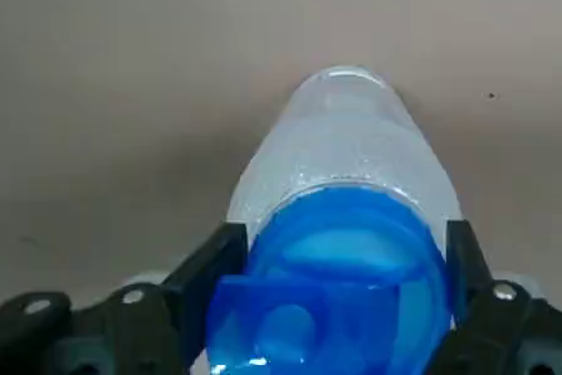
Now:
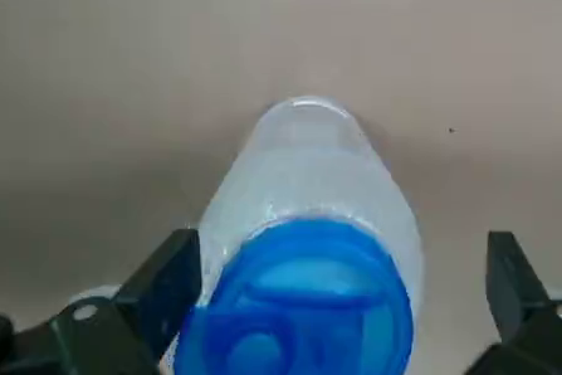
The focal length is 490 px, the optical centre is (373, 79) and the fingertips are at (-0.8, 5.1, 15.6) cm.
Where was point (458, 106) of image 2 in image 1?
[494, 72]
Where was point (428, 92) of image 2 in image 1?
[463, 59]
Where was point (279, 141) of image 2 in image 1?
[312, 109]
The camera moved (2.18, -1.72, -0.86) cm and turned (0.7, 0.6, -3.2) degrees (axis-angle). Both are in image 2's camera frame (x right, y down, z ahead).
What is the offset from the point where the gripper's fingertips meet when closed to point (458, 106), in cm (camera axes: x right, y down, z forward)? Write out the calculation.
Same point in image 1: (494, 72)
Lens distortion: small
Corrected for the turn = (494, 72) rotated by (-0.7, -0.6, 3.2) degrees = (489, 85)
Parallax in x = 489 - 458 = 31 px
Pixels from centre = 489 - 373 = 116 px
Depth = (focal length * move right - pixels from centre * move ahead) / parallax = (490 * 2.18 - 116 * (-0.86)) / 31 = (1068.2 - (-99.76)) / 31 = 1167.96 / 31 = 37.7 cm
Right of the camera = (x - centre x) * depth / focal length = (458 - 373) * 37.7 / 490 = 6.5 cm
Down from the camera = (y - centre y) * depth / focal length = (106 - 79) * 37.7 / 490 = 2.1 cm
From the fingertips = (right, down, depth) - fingertips = (6.5, 2.1, 37.7) - (-0.8, 5.1, 15.6) = (7.3, -3.0, 22.1) cm
Between the fingers? no
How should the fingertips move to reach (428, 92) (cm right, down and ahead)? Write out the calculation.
Same point in image 1: (463, 59)
Lens distortion: small
Corrected for the turn = (463, 59) rotated by (-0.7, -0.6, 3.2) degrees = (458, 70)
Parallax in x = 458 - 428 = 30 px
Pixels from centre = 458 - 373 = 85 px
Depth = (focal length * move right - pixels from centre * move ahead) / parallax = (490 * 2.18 - 85 * (-0.86)) / 30 = (1068.2 - (-73.1)) / 30 = 1141.3 / 30 = 38.0 cm
Right of the camera = (x - centre x) * depth / focal length = (428 - 373) * 38.0 / 490 = 4.3 cm
Down from the camera = (y - centre y) * depth / focal length = (92 - 79) * 38.0 / 490 = 1.0 cm
From the fingertips = (right, down, depth) - fingertips = (4.3, 1.0, 38.0) - (-0.8, 5.1, 15.6) = (5.1, -4.1, 22.4) cm
Between the fingers? no
